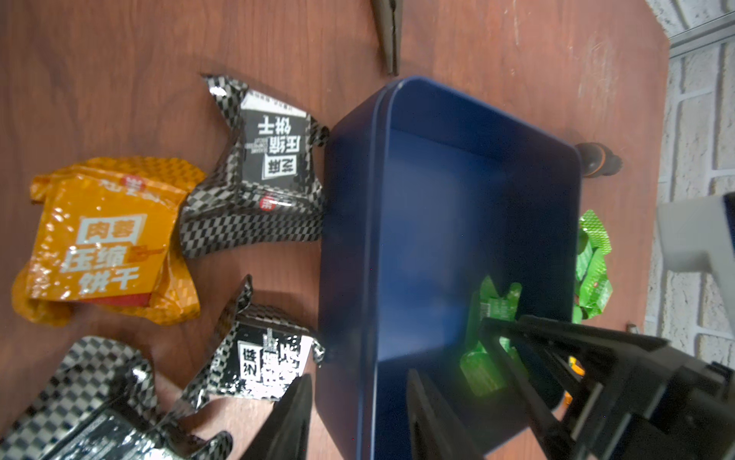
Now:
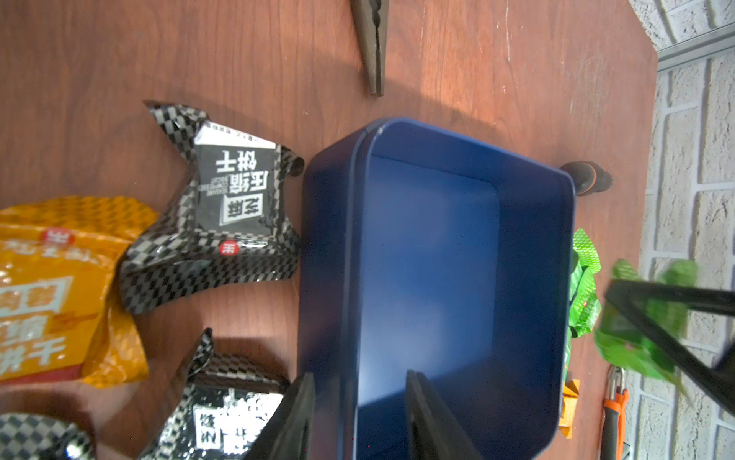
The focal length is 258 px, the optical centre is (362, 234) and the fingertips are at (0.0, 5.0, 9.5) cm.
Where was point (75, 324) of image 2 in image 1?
[146, 257]
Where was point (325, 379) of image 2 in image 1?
[346, 331]
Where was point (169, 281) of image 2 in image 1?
[216, 232]
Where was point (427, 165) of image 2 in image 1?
[440, 141]
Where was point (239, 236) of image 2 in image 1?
[277, 190]
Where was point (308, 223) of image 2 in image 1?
[332, 188]
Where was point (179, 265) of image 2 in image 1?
[225, 218]
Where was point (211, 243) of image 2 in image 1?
[253, 197]
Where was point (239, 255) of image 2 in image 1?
[275, 213]
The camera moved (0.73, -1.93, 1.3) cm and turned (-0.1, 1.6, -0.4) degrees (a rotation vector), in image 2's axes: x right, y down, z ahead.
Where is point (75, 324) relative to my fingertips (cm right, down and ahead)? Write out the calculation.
Same point in image 1: (146, 257)
Lens distortion: small
Corrected for the turn = (146, 257) rotated by (0.1, -1.6, 0.4) degrees = (133, 256)
Disparity in y = 256 - 324 = -68 px
Pixels from centre = 256 - 234 = 22 px
Depth = (focal length · move down - pixels from centre · move ahead) / disparity = (258 · (-1.93) - 22 · 1.3) / (-68) = (-497.94 - 28.6) / (-68) = -526.54 / (-68) = 7.7 cm
Right of the camera ≈ -8.6 cm
Down from the camera ≈ 2.5 cm
Offset = (right, down, depth) - fingertips = (-8.6, 2.5, 7.7) - (0.0, 5.0, 9.5) = (-8.6, -2.5, -1.8) cm
Would closing now pinch that exact spot? no
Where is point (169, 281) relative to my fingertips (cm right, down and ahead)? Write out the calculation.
Same point in image 1: (216, 232)
Lens distortion: small
Corrected for the turn = (216, 232) rotated by (0.1, -1.6, 0.4) degrees = (206, 230)
Disparity in y = 230 - 281 = -51 px
Pixels from centre = 230 - 234 = -4 px
Depth = (focal length · move down - pixels from centre · move ahead) / disparity = (258 · (-1.93) - (-4) · 1.3) / (-51) = (-497.94 - (-5.2)) / (-51) = -492.74 / (-51) = 9.7 cm
Right of the camera ≈ -7.3 cm
Down from the camera ≈ 1.6 cm
Offset = (right, down, depth) - fingertips = (-7.3, 1.6, 9.7) - (0.0, 5.0, 9.5) = (-7.3, -3.4, 0.2) cm
Would closing now pinch that exact spot? no
